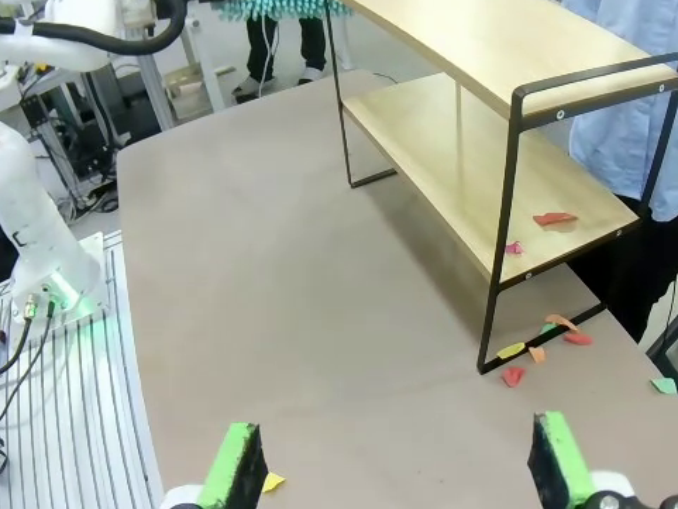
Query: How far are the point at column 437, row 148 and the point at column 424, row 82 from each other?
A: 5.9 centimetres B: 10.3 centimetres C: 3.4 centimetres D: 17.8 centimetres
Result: D
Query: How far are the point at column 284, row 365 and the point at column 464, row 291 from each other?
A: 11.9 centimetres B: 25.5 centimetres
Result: B
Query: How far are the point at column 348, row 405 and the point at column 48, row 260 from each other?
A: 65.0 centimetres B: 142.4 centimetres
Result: A
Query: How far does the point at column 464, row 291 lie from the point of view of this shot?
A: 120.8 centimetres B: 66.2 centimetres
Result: B
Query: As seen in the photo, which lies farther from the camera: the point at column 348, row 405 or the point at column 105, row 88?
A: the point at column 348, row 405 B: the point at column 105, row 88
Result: B
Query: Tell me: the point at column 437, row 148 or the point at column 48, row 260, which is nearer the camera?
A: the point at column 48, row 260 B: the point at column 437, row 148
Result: B
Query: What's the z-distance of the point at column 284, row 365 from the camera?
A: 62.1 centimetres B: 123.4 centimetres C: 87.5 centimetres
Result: A
